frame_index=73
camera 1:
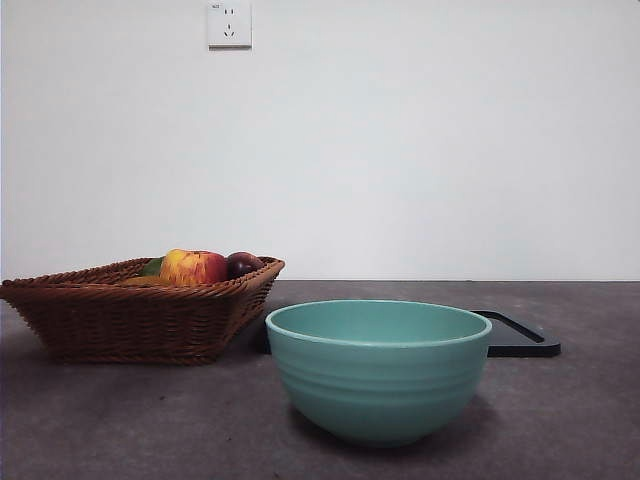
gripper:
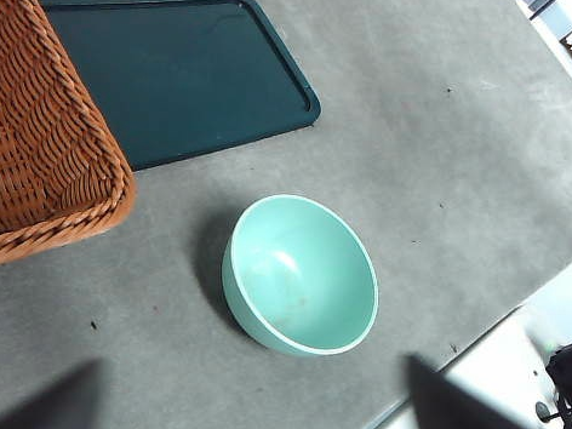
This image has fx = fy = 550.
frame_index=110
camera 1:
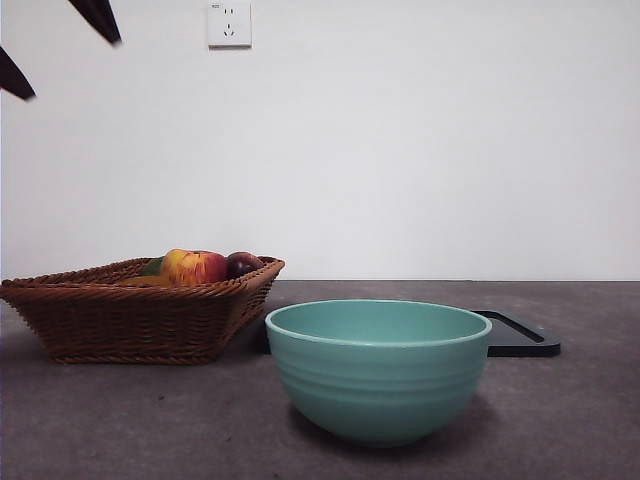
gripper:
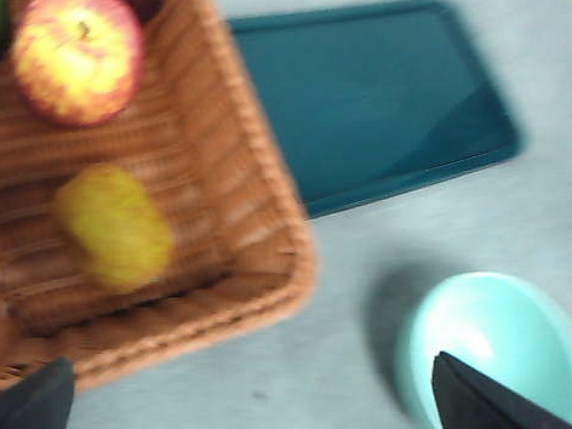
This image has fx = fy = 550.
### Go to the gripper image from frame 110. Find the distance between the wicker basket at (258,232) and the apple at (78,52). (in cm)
roughly 13.7 cm

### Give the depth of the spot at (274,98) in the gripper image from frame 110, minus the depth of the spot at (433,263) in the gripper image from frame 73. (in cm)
-13.6 cm

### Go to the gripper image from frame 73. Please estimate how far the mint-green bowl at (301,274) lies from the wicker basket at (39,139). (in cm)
roughly 21.8 cm

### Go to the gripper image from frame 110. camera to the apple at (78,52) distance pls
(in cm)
roughly 28.3 cm

